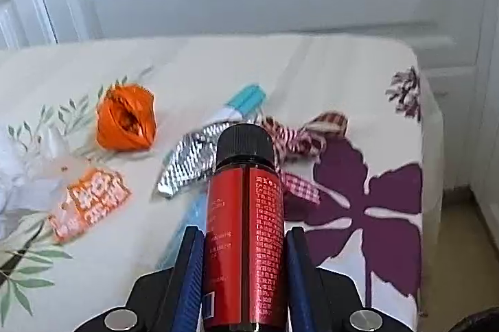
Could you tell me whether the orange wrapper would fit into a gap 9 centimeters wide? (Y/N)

Y

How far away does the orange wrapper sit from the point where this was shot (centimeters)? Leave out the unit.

28.0

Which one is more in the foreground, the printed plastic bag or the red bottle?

red bottle

